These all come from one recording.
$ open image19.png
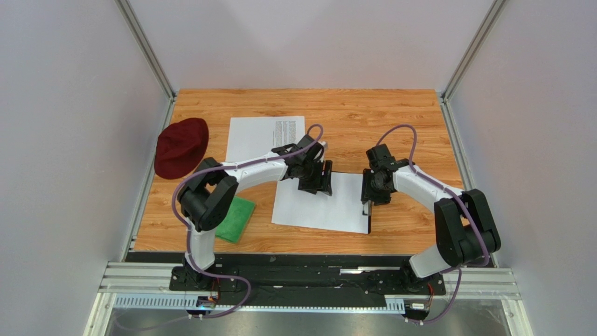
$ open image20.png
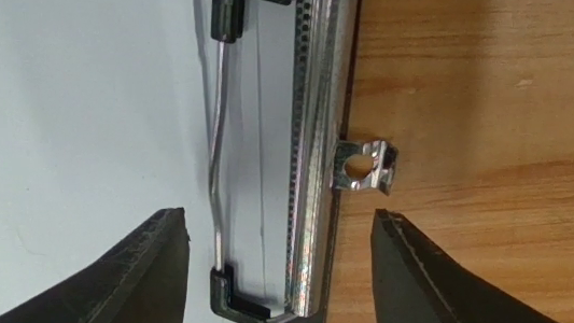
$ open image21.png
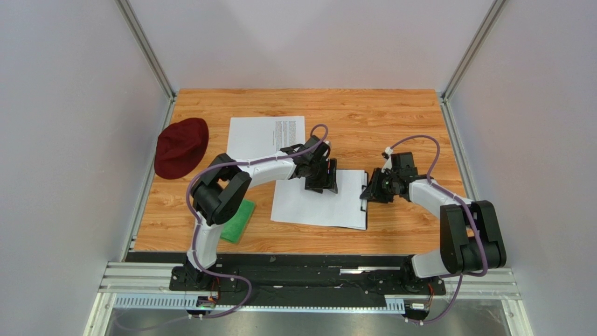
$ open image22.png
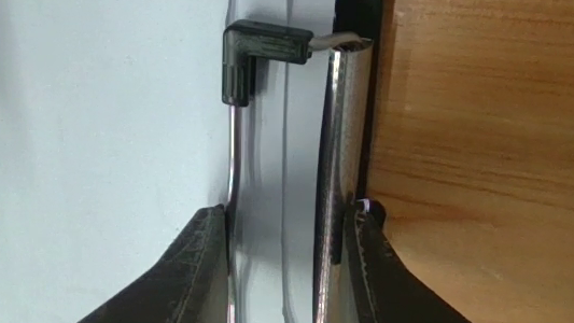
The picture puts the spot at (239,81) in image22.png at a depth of 14.0 centimeters.
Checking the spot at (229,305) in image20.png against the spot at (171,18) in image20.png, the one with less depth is the spot at (171,18) in image20.png.
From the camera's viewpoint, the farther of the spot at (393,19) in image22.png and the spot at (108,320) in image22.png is the spot at (393,19) in image22.png.
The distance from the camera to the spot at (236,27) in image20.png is 14.2 centimeters.
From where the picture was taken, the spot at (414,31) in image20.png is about 14.1 centimeters away.
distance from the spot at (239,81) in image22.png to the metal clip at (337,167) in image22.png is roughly 2.6 centimeters
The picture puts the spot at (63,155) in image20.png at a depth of 16.8 centimeters.
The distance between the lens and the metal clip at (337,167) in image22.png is 14.2 centimeters.
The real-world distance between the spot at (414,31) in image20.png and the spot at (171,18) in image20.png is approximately 5.0 centimeters.
